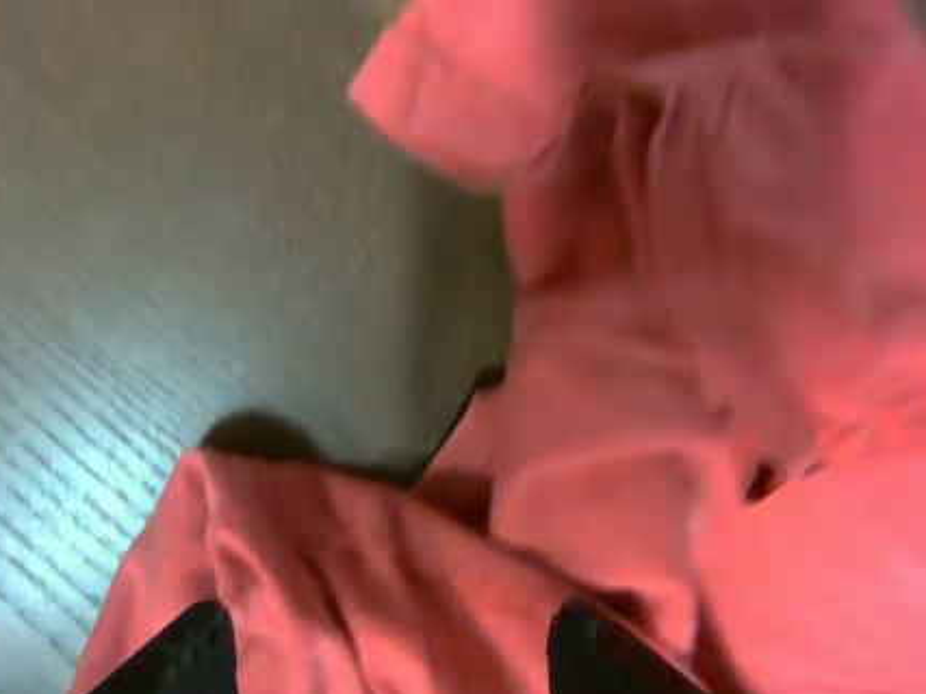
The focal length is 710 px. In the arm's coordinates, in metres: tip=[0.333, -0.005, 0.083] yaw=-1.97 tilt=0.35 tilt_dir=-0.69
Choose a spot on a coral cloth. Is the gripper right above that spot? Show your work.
Coral cloth: at (801, 291)
Spot straight below the gripper: (355, 485)
Gap right in the picture ≈ 0.099 m
Gap up in the picture ≈ 0.048 m
Picture right, in the arm's axes = (cos(yaw), sin(yaw)) = (cos(-1.97), sin(-1.97)) = (-0.389, -0.921)
Picture up, in the arm's axes = (-sin(yaw), cos(yaw)) = (0.921, -0.389)
Move = gap right × picture right + gap up × picture up = 0.099 × (-0.389, -0.921) + 0.048 × (0.921, -0.389) = (0.006, -0.110) m
Target = tip + move = (0.333, -0.005) + (0.006, -0.110) = (0.339, -0.115) m
Distance to move = √(0.006² + (-0.110)²) = 0.110 m
Lined up (within 0.02 m)? 0.110 ≥ 0.02, so no
